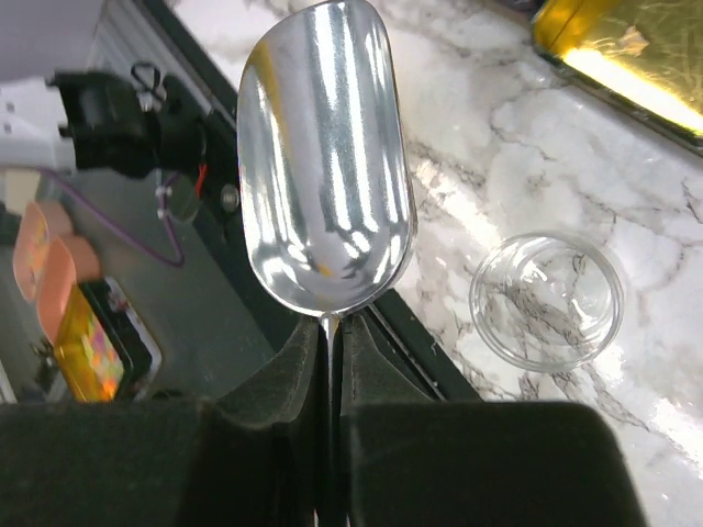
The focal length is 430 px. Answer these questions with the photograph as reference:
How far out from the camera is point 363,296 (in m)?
0.13

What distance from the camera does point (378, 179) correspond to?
0.13 m

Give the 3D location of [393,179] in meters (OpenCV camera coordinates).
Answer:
(0.012, -0.026, 0.129)

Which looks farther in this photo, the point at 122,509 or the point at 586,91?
the point at 586,91

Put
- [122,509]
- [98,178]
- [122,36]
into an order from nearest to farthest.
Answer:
[122,509]
[122,36]
[98,178]

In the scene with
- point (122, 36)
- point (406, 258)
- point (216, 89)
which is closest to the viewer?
point (406, 258)

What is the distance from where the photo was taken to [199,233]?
52.4cm

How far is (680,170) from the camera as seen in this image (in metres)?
0.25

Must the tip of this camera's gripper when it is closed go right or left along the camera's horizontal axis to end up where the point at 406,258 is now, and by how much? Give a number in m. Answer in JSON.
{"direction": "right", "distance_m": 0.022}

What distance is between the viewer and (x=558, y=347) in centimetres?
30.1

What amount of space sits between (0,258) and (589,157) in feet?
4.14

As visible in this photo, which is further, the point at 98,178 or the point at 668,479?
the point at 98,178

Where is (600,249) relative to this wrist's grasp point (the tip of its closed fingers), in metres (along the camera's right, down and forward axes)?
(0.166, -0.030, 0.130)

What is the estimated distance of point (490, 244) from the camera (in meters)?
0.32

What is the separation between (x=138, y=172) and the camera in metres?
0.44

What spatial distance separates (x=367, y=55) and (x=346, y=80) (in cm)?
1.1

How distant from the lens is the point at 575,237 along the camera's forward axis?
11.30 inches

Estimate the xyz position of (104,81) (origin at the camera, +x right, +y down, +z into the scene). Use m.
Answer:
(-0.228, -0.168, 0.389)

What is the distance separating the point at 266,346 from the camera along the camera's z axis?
1.558 ft

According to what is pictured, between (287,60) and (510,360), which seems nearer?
(287,60)

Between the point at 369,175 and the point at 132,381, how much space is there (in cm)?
58.5

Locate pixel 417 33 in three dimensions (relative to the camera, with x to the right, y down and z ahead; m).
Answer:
(0.050, -0.182, 0.335)

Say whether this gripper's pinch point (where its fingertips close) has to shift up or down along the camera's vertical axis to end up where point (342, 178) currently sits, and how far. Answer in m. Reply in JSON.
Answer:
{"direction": "up", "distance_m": 0.046}

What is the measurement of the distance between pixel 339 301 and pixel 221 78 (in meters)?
0.43

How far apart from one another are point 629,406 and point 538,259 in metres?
0.11

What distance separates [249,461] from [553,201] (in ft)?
0.97

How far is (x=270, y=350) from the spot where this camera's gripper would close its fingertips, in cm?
34.3
